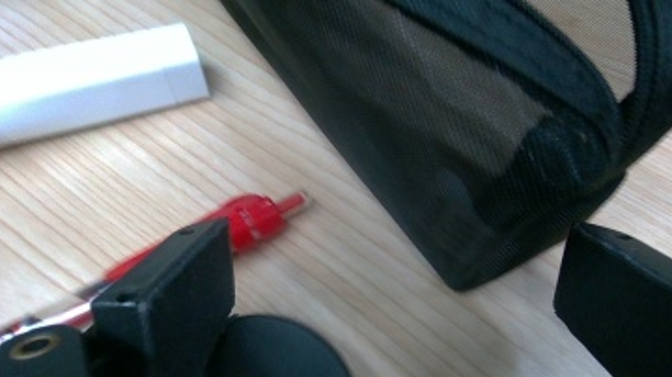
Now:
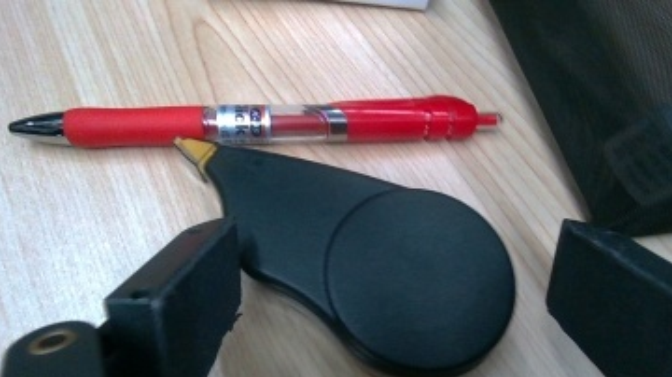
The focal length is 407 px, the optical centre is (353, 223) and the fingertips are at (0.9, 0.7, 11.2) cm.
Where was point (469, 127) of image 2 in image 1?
[278, 222]
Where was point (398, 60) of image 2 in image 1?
[193, 167]
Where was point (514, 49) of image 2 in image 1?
[307, 110]
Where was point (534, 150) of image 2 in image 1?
[366, 215]
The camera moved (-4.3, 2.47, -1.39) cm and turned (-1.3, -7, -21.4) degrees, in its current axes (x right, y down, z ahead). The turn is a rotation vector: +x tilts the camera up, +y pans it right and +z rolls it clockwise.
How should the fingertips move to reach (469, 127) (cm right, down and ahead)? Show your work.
Match in image 1: (278, 222)
Lens distortion: small
Without the rotation = (278, 222) rotated by (1.3, 7, 21.4) degrees = (334, 195)
Shift in x = 334 − 469 = -135 px
Pixels from centre = 334 − 353 = -19 px
Depth = (focal length × move right − pixels from centre × move ahead) ÷ shift = (407 × (-4.3) − (-19) × (-1.39)) ÷ (-135) = (-1750.1 − 26.41) ÷ (-135) = -1776.51 ÷ (-135) = 13.2 cm
Right of the camera = (x − centre x) × depth ÷ focal length = (469 − 353) × 13.2 ÷ 407 = 3.8 cm
Down from the camera = (y − centre y) × depth ÷ focal length = (127 − 223) × 13.2 ÷ 407 = -3.1 cm
Offset = (right, down, depth) − fingertips = (3.8, -3.1, 13.2) − (0.9, 0.7, 11.2) = (2.9, -3.8, 2.0) cm
Between the fingers? no
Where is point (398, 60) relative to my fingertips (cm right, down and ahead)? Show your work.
Match in image 1: (193, 167)
Lens distortion: small
Without the rotation = (193, 167) rotated by (1.3, 7, 21.4) degrees = (278, 116)
Shift in x = 278 − 398 = -120 px
Pixels from centre = 278 − 353 = -75 px
Depth = (focal length × move right − pixels from centre × move ahead) ÷ shift = (407 × (-4.3) − (-75) × (-1.39)) ÷ (-120) = (-1750.1 − 104.25) ÷ (-120) = -1854.35 ÷ (-120) = 15.5 cm
Right of the camera = (x − centre x) × depth ÷ focal length = (398 − 353) × 15.5 ÷ 407 = 1.7 cm
Down from the camera = (y − centre y) × depth ÷ focal length = (60 − 223) × 15.5 ÷ 407 = -6.2 cm
Offset = (right, down, depth) − fingertips = (1.7, -6.2, 15.5) − (0.9, 0.7, 11.2) = (0.8, -6.9, 4.3) cm
Between the fingers? no
